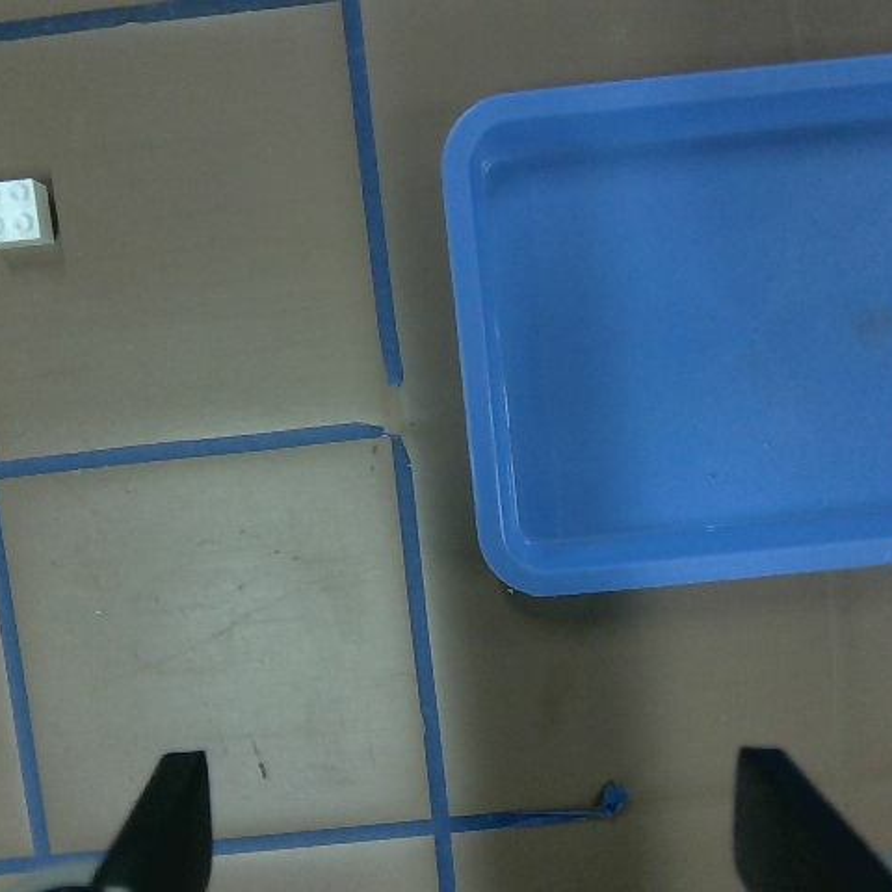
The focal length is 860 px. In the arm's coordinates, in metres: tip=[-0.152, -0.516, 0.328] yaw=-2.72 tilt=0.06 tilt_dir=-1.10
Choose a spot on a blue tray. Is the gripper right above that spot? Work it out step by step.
Blue tray: at (729, 274)
Spot straight below the gripper: (439, 520)
Error right in the image ≈ 0.165 m
Error up in the image ≈ 0.135 m
Image right, in the arm's axes = (cos(yaw), sin(yaw)) = (cos(-2.72), sin(-2.72)) = (-0.912, -0.409)
Image up, in the arm's axes = (-sin(yaw), cos(yaw)) = (0.409, -0.912)
Move = error right · image right + error up · image up = 0.165 · (-0.912, -0.409) + 0.135 · (0.409, -0.912) = (-0.095, -0.191) m
New position = tip + move = (-0.152, -0.516) + (-0.095, -0.191) = (-0.247, -0.707) m
Distance to move = √((-0.095)² + (-0.191)²) = 0.213 m
Lined up (within 0.02 m)? 0.213 ≥ 0.02, so no
